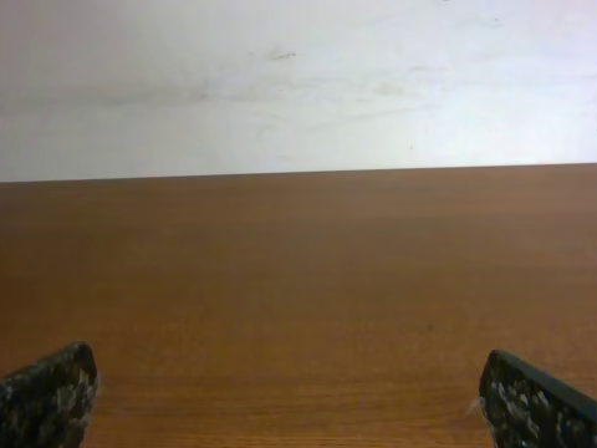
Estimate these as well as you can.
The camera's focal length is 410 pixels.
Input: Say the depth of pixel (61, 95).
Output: Seen from the camera, pixel (61, 95) lies at a depth of 583 mm.
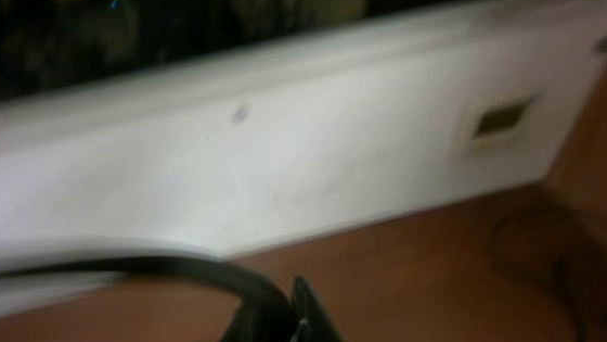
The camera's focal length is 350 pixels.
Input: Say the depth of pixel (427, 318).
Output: Seen from the camera, pixel (427, 318) lies at a depth of 589 mm.
